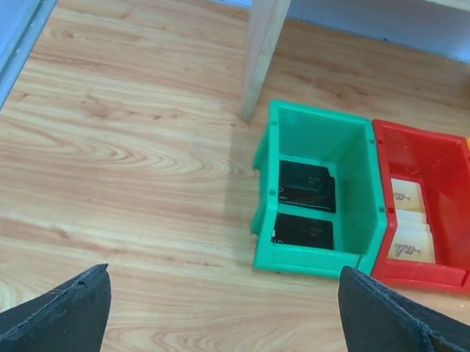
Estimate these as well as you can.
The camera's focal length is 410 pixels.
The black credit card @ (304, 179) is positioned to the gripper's right.
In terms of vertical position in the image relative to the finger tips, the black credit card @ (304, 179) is further up.
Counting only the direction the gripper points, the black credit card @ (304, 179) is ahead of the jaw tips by 274 mm.
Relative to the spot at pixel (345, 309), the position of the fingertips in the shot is higher.
